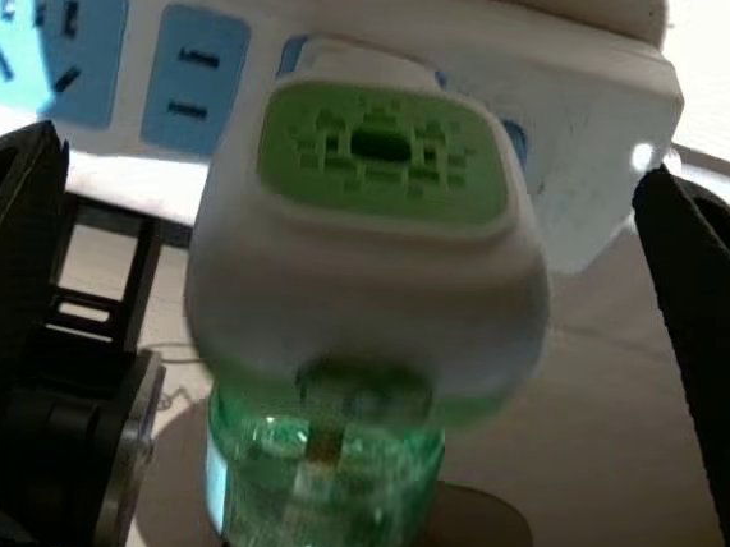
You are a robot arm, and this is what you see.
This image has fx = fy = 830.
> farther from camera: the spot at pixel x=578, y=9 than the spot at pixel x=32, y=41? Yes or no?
yes
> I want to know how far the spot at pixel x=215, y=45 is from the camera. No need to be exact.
around 17 centimetres
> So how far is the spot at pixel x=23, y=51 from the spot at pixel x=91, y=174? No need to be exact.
around 3 centimetres
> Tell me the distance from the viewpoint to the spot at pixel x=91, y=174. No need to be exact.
around 19 centimetres
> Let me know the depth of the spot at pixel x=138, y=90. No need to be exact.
around 17 centimetres
